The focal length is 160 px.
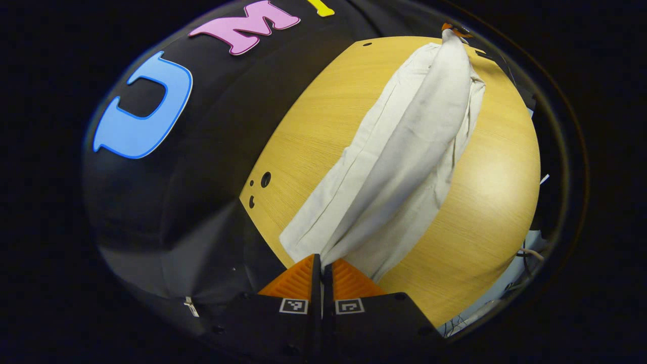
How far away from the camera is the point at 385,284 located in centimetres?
18.9

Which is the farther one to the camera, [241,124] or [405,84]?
[241,124]

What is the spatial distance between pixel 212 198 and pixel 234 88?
43.9 centimetres

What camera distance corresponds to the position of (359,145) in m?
0.317

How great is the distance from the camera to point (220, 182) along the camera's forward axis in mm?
498

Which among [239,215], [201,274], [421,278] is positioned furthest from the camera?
[239,215]

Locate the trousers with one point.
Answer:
(399,167)

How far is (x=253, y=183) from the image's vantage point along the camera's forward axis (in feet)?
1.815

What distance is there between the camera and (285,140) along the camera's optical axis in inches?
20.78

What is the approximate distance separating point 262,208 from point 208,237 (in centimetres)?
28.6

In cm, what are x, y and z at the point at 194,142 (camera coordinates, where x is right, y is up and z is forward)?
(-36.5, 13.7, 33.8)

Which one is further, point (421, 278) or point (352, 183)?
point (352, 183)

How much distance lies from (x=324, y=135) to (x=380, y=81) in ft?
0.863

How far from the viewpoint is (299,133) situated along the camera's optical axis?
49.3 centimetres

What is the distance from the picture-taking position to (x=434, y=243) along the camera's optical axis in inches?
6.84

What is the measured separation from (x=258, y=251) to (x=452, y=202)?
2.177 ft

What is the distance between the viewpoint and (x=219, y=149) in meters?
0.429

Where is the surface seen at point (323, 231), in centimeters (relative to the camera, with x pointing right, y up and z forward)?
(0.0, -10.1, 29.7)
